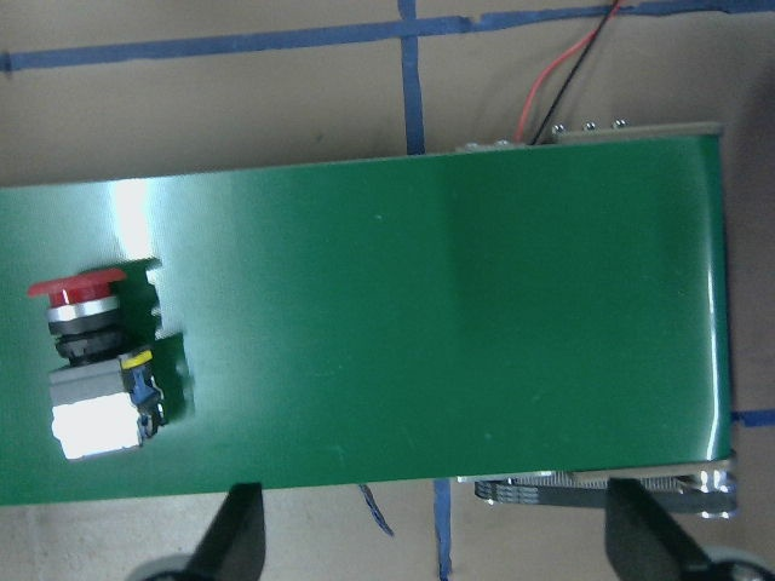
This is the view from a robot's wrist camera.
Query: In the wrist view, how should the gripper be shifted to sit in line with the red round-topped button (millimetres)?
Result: left: 147 millimeters; up: 49 millimeters
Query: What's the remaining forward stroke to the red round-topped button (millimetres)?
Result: 95 millimeters
